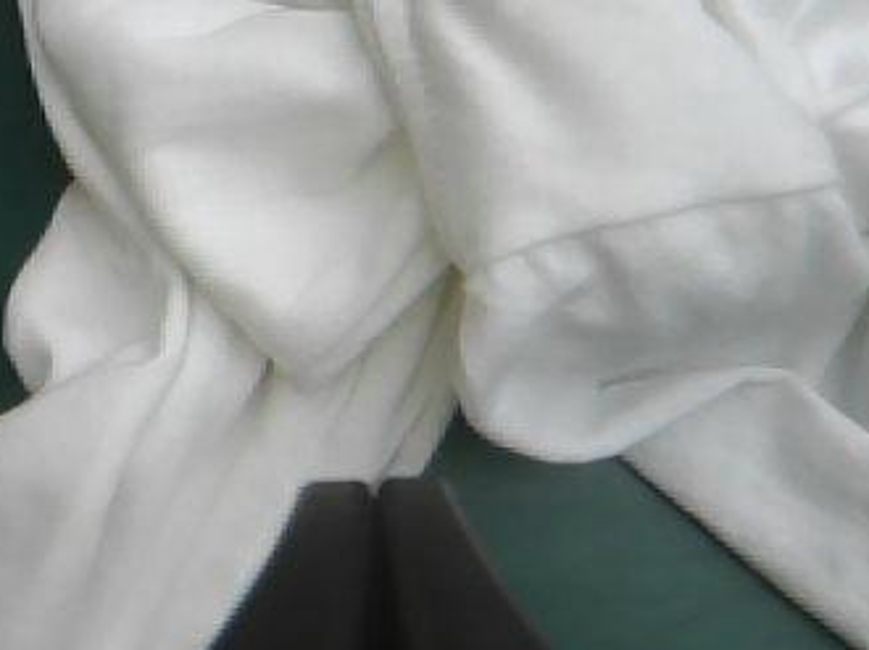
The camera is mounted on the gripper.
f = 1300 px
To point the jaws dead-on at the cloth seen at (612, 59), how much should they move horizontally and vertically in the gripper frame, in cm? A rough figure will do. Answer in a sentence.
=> Move the gripper 4 cm right and 2 cm up.
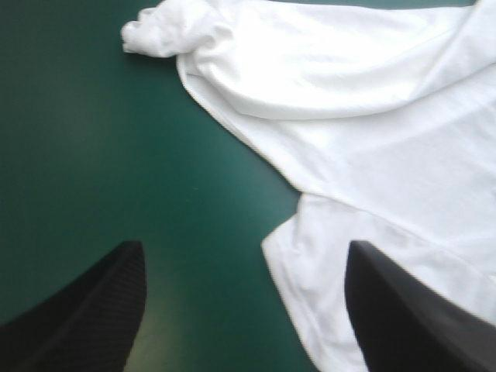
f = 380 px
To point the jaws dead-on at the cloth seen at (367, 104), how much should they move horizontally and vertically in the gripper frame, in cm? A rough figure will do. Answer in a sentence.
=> Move the gripper 11 cm right and 0 cm up.
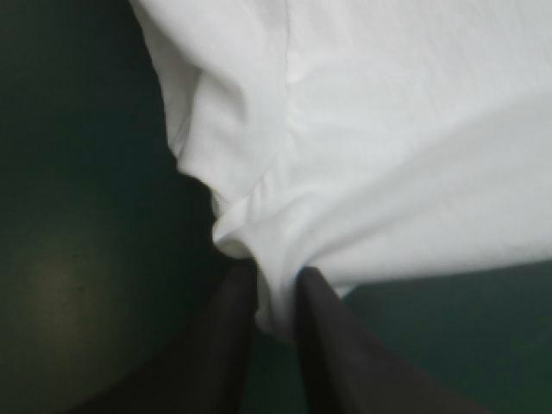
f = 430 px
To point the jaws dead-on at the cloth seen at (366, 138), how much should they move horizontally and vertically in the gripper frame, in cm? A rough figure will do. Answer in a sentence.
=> Move the gripper 3 cm right and 3 cm up.
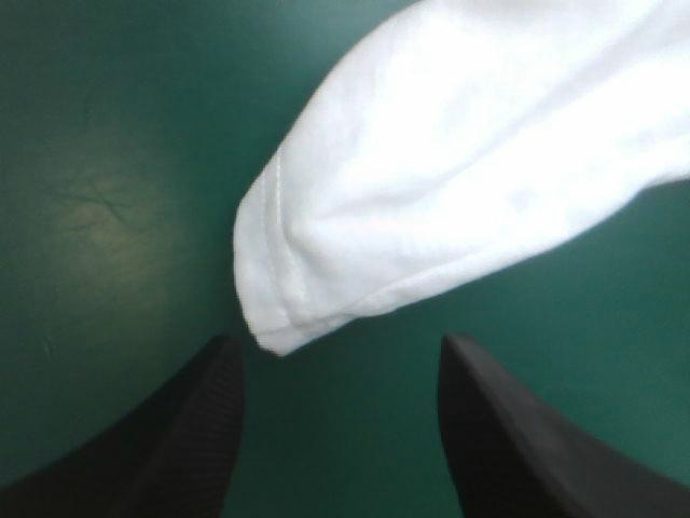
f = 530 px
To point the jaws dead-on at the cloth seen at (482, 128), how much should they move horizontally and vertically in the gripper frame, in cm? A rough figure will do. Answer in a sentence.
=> Move the gripper 4 cm right and 5 cm up.
